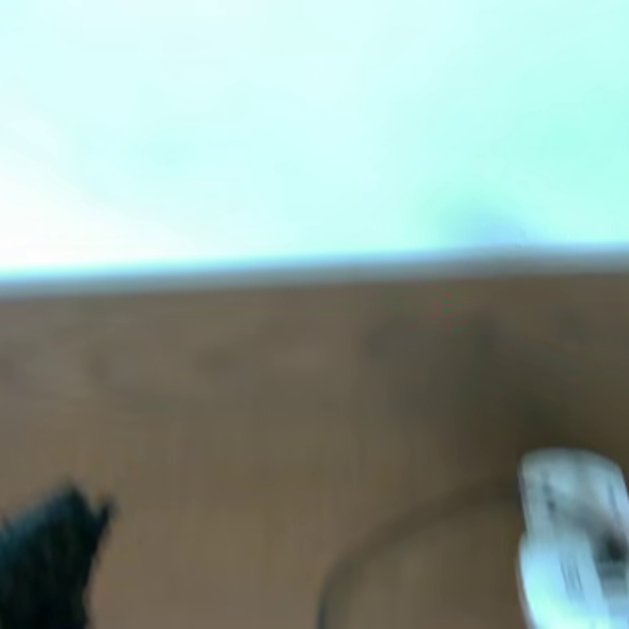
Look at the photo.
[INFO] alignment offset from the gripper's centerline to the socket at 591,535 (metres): 0.141 to the right / 0.194 down
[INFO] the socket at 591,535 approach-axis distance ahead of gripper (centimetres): 18.3
